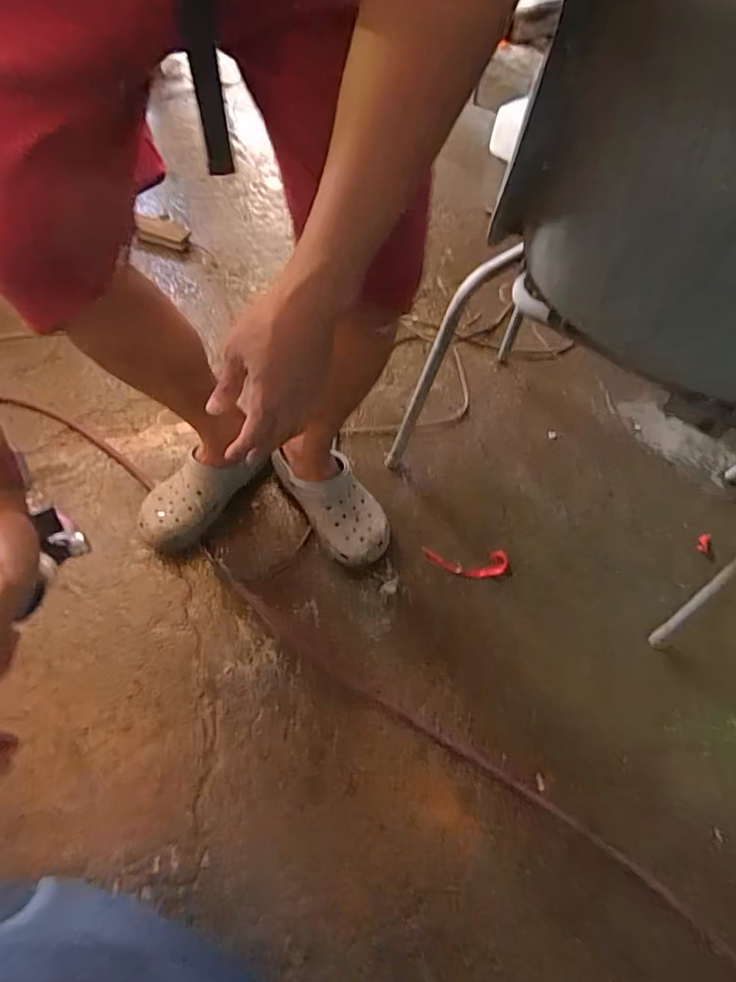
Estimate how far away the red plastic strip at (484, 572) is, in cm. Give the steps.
Endpoints: (428, 561), (510, 561)
Actual span: about 14.1 cm
Span in pixels = 510 - 428 = 82 px
Focal length: about 500 px
Depth = focal length * actual span / span in pixels = 500 * 14.1 / 82 = 86.0 cm
